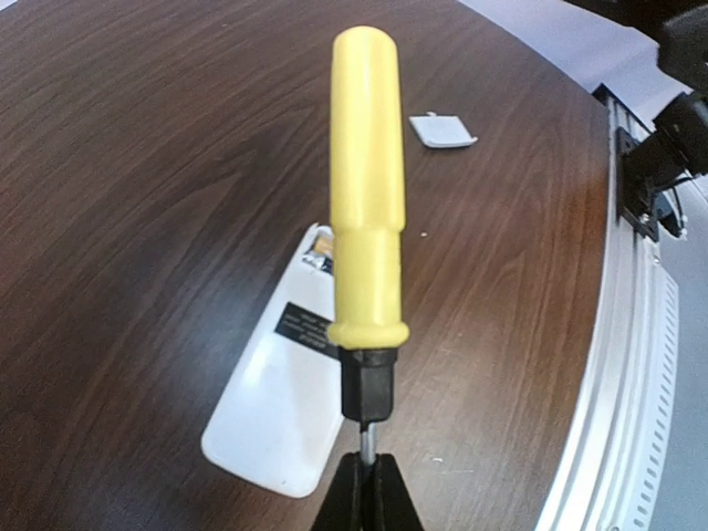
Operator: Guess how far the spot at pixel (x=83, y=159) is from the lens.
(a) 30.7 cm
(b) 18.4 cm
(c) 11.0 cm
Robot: (b) 18.4 cm
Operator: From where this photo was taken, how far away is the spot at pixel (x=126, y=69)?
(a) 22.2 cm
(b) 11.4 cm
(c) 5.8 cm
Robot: (a) 22.2 cm
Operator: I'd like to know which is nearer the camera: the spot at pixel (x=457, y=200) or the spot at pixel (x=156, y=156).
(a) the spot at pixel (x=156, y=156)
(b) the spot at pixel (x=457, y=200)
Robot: (a) the spot at pixel (x=156, y=156)
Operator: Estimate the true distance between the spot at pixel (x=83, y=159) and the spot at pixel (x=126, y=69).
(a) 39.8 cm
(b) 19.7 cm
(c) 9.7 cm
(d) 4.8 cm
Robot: (c) 9.7 cm
